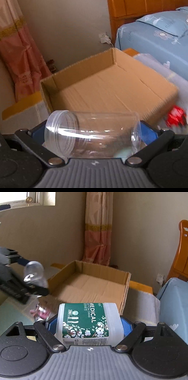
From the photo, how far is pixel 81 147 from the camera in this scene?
11.1cm

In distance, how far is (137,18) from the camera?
104.3 cm

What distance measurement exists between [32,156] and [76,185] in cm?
3.1

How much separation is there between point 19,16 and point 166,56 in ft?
2.90

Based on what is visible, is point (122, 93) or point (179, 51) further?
point (179, 51)

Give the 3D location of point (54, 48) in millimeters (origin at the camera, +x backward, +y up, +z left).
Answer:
(-1104, 397, 350)

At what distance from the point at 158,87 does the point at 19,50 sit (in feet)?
2.46

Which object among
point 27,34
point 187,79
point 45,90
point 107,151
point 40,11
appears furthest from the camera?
point 40,11

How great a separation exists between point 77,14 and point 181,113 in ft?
3.59

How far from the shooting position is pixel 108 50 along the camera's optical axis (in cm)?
40.4

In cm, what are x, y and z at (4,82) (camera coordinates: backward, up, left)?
(-64.5, 6.1, 51.0)

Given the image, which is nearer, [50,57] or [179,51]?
[179,51]

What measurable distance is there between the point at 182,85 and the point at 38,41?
1059mm

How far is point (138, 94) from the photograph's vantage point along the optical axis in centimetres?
33.3

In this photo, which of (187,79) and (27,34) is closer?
(187,79)

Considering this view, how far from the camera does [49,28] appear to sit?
3.205 feet

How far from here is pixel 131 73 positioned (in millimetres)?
385

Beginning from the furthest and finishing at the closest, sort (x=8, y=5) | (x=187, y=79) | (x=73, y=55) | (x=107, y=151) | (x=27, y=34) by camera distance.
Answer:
(x=73, y=55) → (x=27, y=34) → (x=187, y=79) → (x=8, y=5) → (x=107, y=151)

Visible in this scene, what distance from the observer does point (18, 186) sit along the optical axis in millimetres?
40

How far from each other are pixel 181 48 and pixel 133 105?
0.66 m

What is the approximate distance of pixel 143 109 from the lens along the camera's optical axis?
29.8 cm

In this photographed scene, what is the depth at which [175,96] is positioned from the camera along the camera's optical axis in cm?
25.0

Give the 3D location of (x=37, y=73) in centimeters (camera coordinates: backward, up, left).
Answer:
(-80.8, 12.7, 36.2)
